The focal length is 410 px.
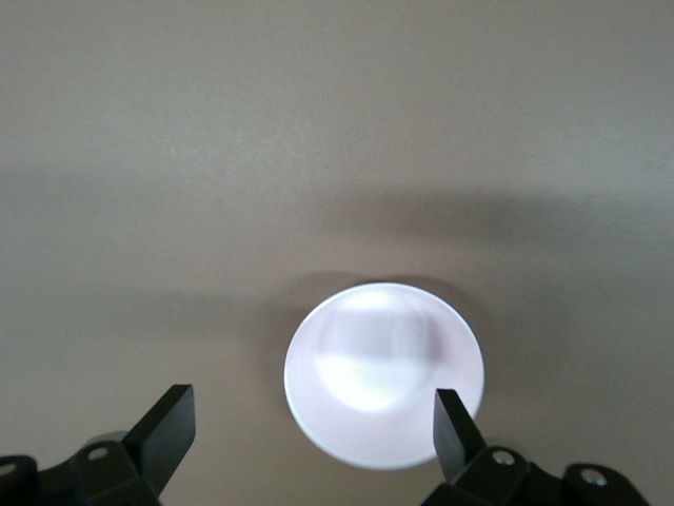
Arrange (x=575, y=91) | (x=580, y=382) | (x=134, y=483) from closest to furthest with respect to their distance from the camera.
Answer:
(x=134, y=483) → (x=575, y=91) → (x=580, y=382)

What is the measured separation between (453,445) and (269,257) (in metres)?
0.181

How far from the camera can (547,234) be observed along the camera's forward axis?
0.265 meters

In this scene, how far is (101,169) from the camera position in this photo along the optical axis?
0.268 metres

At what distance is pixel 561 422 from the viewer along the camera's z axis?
0.935 feet

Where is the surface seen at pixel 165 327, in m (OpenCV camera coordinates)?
(-0.122, 0.049, 0.285)

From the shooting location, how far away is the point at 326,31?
0.249 metres

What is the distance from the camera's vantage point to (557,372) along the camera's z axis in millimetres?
279

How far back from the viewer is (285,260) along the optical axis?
27.4 cm

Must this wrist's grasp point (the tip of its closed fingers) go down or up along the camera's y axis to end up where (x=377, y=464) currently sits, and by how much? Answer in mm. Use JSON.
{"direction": "down", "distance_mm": 64}

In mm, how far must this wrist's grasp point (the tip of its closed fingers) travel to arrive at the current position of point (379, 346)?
121

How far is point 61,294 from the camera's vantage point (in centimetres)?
28.4

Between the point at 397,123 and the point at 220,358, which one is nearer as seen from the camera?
the point at 397,123

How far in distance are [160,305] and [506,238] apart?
0.781ft

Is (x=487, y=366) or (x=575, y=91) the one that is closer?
(x=575, y=91)

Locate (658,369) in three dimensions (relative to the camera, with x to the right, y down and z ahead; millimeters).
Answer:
(217, 76, 276)

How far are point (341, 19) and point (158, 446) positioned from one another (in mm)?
245

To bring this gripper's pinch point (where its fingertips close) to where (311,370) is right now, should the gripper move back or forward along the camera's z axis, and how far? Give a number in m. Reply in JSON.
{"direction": "forward", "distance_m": 0.107}

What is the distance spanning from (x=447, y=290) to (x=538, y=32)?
0.168m

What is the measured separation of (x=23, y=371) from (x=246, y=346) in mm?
167

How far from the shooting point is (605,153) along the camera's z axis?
255 mm

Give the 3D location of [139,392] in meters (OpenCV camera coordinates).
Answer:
(-0.146, 0.098, 0.294)

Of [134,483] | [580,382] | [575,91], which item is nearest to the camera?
[134,483]

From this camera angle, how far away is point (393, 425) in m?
0.272

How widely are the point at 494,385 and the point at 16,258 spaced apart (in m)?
0.344

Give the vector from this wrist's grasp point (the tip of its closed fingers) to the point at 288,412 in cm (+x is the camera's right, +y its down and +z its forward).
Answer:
(-2.7, 4.9, 12.9)
